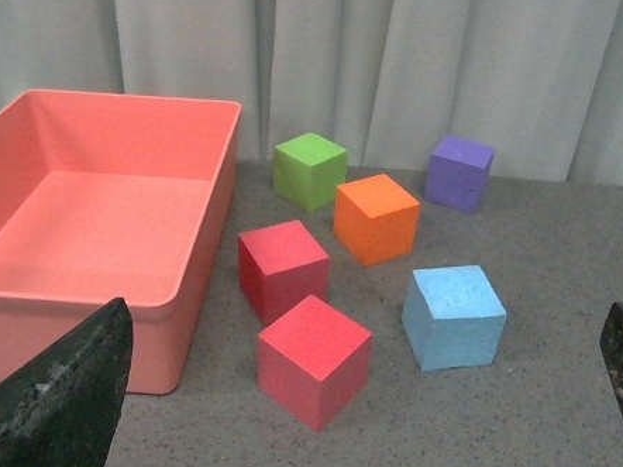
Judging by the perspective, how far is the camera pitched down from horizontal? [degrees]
35°

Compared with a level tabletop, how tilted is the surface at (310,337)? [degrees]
2°

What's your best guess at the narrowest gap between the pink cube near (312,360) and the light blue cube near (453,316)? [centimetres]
5.0 cm

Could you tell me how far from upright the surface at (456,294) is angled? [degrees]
89°

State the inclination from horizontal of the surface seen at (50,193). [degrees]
1°

